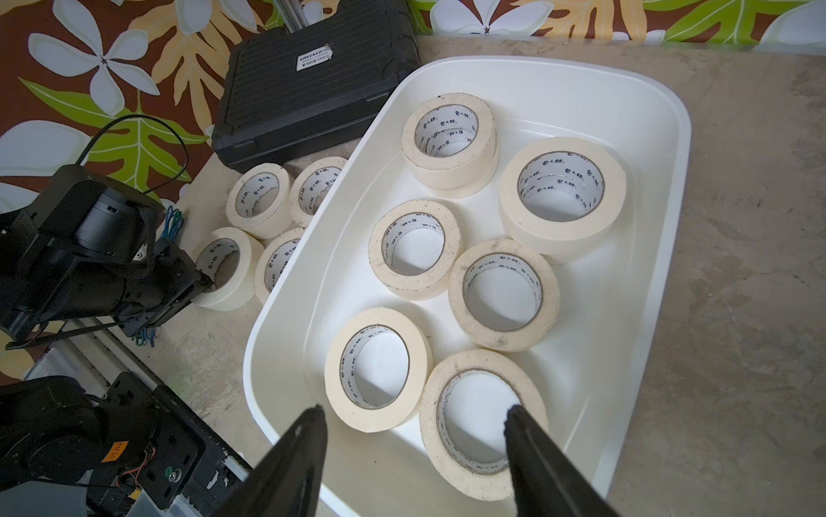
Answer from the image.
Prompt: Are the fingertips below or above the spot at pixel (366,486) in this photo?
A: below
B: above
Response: B: above

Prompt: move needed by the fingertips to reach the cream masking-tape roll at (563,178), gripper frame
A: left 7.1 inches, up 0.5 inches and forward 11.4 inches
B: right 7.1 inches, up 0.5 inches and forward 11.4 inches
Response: B: right 7.1 inches, up 0.5 inches and forward 11.4 inches

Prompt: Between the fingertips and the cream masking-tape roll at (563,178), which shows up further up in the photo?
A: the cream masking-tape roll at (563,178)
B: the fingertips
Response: A: the cream masking-tape roll at (563,178)

